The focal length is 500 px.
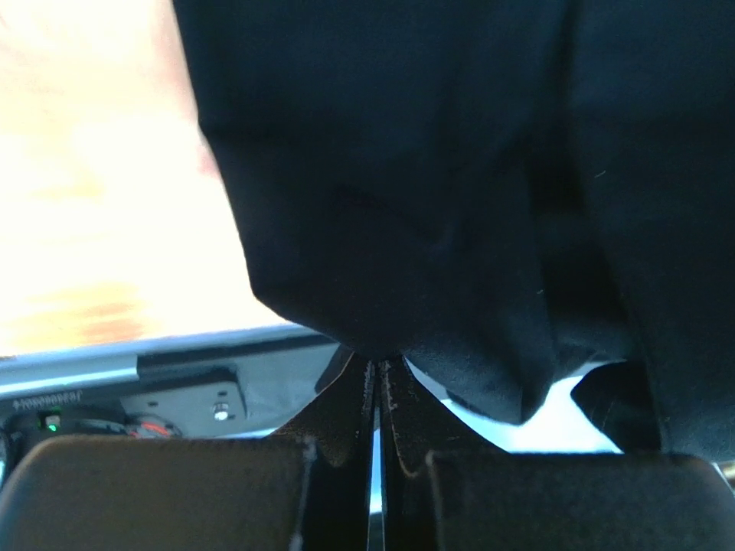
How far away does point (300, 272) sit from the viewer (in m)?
0.19

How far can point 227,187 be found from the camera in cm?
18.1

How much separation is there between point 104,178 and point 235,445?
0.17 metres

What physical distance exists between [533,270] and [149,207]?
0.15m

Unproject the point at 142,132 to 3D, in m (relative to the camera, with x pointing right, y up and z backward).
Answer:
(-0.074, 0.047, -0.165)

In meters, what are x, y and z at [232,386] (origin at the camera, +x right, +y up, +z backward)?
(-0.082, -0.067, -0.304)

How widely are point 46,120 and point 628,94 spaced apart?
197 mm

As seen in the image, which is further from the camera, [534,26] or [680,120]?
[680,120]

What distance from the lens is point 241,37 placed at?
145mm

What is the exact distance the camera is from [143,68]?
0.485 feet

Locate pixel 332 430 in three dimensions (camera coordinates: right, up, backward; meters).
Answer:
(-0.006, -0.025, -0.079)

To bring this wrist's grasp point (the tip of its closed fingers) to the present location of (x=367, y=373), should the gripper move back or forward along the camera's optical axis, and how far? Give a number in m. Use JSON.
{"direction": "back", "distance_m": 0.038}

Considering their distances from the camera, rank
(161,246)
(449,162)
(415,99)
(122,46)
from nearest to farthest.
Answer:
(122,46) → (415,99) → (449,162) → (161,246)

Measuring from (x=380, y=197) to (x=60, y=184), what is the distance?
11.4cm

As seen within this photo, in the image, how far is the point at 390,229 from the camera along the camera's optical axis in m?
0.19

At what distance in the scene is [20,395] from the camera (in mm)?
280

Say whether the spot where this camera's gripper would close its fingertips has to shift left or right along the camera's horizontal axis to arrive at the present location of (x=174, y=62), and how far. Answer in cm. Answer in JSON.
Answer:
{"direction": "left", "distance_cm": 6.0}

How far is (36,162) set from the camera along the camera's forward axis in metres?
0.17

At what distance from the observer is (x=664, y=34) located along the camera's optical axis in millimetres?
168

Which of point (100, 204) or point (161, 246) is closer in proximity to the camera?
point (100, 204)

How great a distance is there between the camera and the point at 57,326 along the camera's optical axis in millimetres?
240

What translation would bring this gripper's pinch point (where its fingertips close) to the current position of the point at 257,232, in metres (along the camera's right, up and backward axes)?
(-0.044, 0.036, -0.035)

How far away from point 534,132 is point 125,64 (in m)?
0.14

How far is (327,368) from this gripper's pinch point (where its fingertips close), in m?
0.18

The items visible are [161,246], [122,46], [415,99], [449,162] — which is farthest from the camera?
[161,246]

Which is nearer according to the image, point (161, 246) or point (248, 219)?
point (248, 219)

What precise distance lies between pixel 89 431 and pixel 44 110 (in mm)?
201
